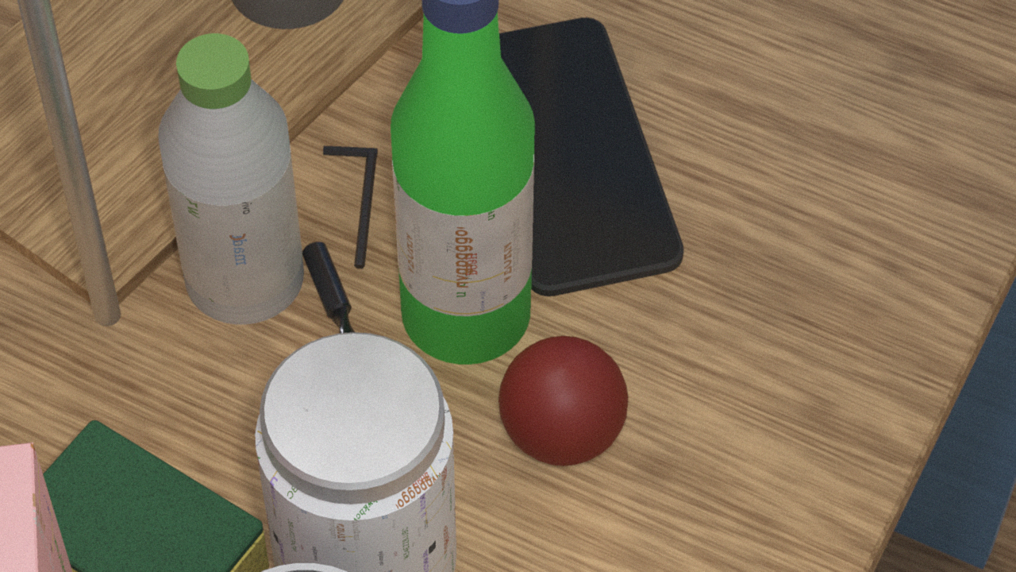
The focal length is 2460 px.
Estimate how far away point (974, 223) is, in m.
1.163
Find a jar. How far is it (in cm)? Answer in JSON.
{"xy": [358, 458], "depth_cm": 94.2}
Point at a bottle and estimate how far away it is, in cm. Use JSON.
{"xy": [463, 190], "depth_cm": 100.8}
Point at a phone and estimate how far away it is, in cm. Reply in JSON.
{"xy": [588, 164], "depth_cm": 117.2}
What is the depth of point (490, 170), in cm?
100.3
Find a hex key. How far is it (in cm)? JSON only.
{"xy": [366, 194], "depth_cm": 116.6}
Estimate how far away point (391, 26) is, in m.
1.218
